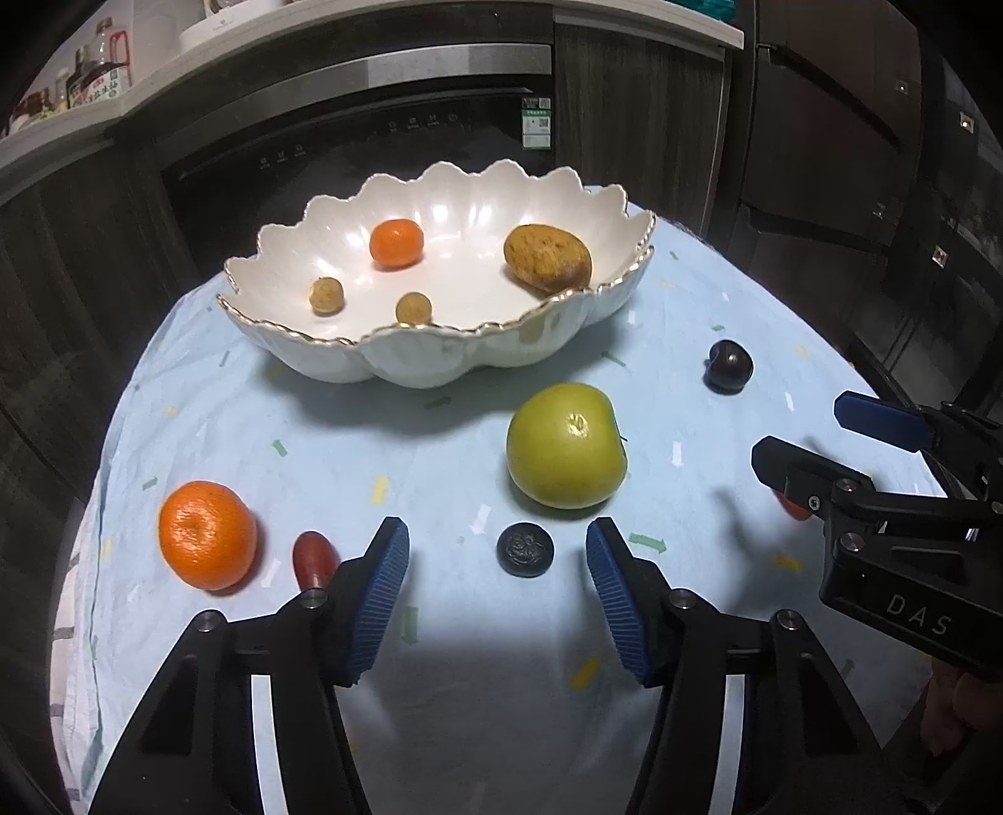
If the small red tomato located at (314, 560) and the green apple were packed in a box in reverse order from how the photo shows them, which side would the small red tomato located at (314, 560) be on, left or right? Right
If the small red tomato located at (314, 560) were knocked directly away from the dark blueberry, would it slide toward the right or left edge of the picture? Left
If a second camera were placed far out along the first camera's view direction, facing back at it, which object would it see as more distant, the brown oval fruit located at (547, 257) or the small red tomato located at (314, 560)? The small red tomato
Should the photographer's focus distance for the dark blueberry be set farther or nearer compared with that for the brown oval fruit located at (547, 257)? Nearer
